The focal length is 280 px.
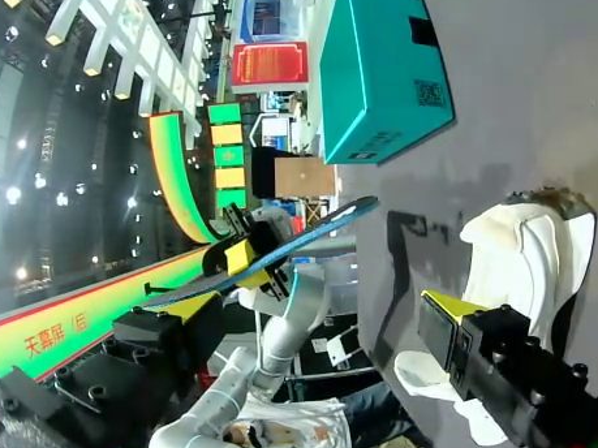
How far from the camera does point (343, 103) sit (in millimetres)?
686

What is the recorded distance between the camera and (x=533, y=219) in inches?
5.66

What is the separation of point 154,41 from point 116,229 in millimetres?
5334

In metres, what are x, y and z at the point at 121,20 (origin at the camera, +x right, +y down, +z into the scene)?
(-4.627, -4.865, 4.400)

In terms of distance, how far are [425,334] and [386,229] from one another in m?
0.585

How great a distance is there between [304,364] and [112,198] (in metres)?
6.058

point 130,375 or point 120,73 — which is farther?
point 120,73

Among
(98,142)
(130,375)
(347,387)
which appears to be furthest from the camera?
(98,142)

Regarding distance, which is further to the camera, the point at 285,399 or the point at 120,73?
the point at 120,73

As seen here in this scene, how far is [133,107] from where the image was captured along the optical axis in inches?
235.40

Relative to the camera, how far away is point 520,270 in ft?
0.495

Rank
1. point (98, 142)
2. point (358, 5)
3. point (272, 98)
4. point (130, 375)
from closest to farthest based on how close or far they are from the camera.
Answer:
point (130, 375)
point (358, 5)
point (98, 142)
point (272, 98)

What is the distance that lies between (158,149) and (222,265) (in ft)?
25.151

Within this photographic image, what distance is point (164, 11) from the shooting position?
5763 mm

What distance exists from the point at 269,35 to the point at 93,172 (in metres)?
5.860

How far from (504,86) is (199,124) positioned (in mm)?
8413

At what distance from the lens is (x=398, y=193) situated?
1.903 feet

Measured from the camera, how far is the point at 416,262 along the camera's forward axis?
0.507 m

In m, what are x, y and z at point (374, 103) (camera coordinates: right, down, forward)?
(0.096, -0.154, 0.322)

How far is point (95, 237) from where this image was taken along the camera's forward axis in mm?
5117

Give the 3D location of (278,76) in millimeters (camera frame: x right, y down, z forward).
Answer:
(-630, -3995, 6751)

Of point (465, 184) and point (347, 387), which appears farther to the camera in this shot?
point (347, 387)

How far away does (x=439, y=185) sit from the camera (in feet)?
1.318
